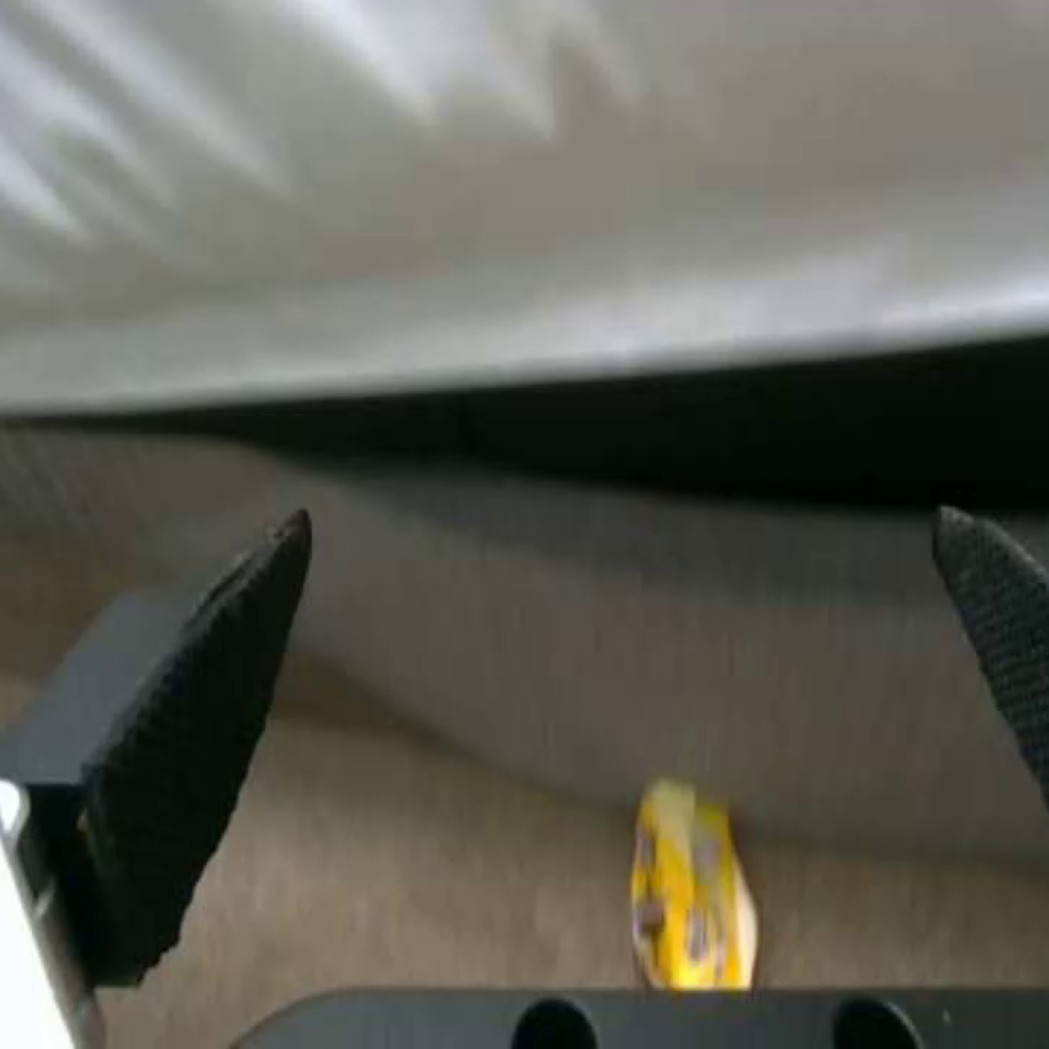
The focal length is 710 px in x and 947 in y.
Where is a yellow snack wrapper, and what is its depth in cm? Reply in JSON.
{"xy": [689, 898], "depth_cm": 42.6}
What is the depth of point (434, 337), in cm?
26.7
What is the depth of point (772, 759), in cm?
40.8
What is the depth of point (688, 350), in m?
0.24
